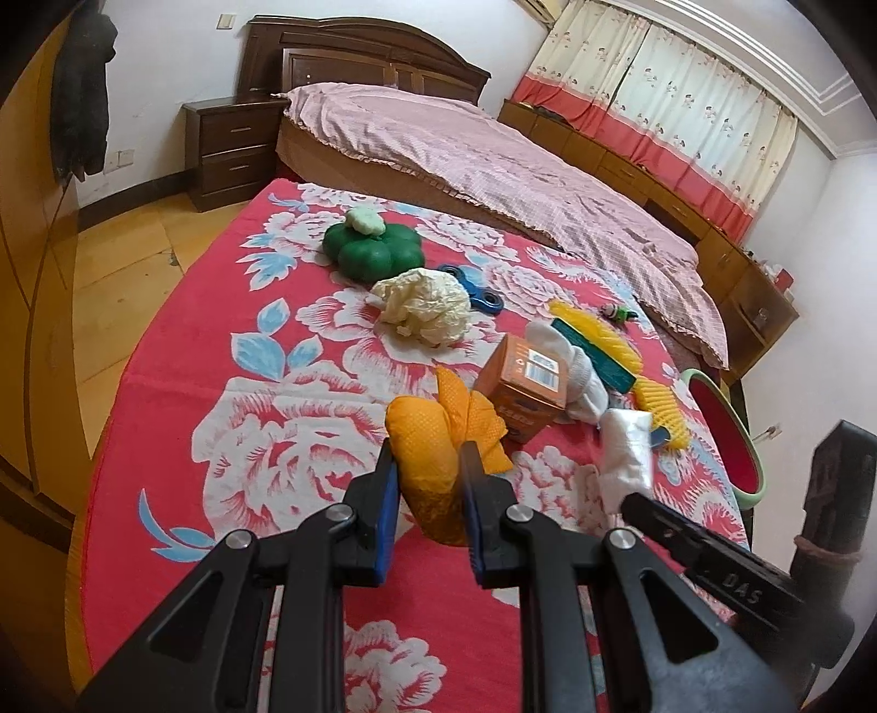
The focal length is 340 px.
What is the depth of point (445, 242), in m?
0.372
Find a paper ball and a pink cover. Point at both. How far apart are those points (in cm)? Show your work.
Paper ball: pixel (425, 305), depth ≈ 23.1 cm
Pink cover: pixel (494, 165), depth ≈ 95.5 cm
Difference in the image plane ≈ 63.7 cm
Depth difference = 95.5 - 23.1 = 72.4 cm
Straight-line distance = sqrt(difference in the image plane^2 + depth difference^2) = sqrt(63.7^2 + 72.4^2) = 96.4 cm
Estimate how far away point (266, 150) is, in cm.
118.9
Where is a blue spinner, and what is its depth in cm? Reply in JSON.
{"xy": [483, 296], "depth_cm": 30.4}
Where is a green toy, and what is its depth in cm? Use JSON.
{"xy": [373, 247], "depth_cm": 26.8}
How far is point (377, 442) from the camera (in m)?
0.188
